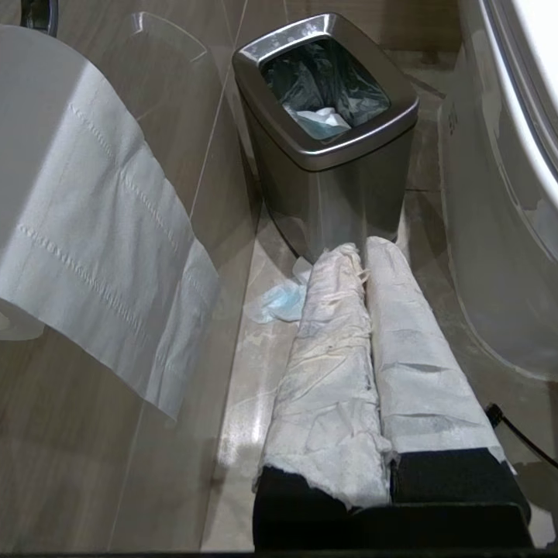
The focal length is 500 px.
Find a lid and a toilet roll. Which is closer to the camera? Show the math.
Lid: pixel (315, 153), depth ~ 57.9 cm
Toilet roll: pixel (19, 210), depth ~ 17.1 cm
Compare the depths: 17.1 < 57.9
Answer: toilet roll
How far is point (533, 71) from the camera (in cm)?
38.3
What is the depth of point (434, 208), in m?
0.856
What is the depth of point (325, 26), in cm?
68.1
